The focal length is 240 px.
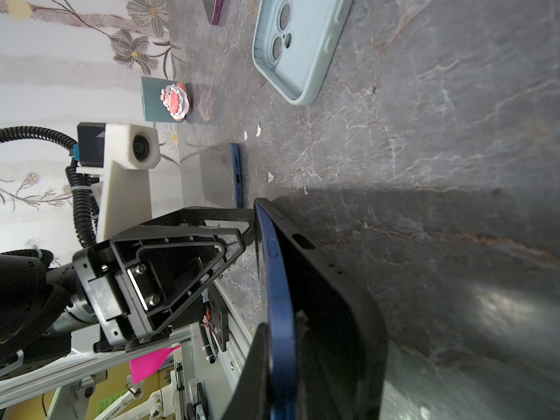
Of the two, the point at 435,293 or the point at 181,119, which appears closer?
the point at 435,293

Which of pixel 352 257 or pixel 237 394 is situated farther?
pixel 352 257

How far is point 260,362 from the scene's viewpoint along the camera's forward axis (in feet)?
0.24

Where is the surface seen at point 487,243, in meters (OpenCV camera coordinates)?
(0.066, 0.010, 0.075)

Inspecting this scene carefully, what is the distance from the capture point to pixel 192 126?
435 mm

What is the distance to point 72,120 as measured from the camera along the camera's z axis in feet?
1.80

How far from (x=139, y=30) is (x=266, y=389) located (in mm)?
768

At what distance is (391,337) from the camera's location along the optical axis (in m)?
0.11

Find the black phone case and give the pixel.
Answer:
[335,327]

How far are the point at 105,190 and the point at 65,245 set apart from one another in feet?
1.86

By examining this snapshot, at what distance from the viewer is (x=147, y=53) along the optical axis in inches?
23.31

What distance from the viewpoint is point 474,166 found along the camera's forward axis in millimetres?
75

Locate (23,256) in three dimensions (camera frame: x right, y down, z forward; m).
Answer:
(-0.201, 0.033, 0.190)

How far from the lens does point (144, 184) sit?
20.7cm

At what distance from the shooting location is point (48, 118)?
1.734ft

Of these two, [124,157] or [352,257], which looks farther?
[124,157]

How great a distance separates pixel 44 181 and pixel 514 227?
2.530 feet

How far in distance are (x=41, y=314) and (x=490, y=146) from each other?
27.5cm
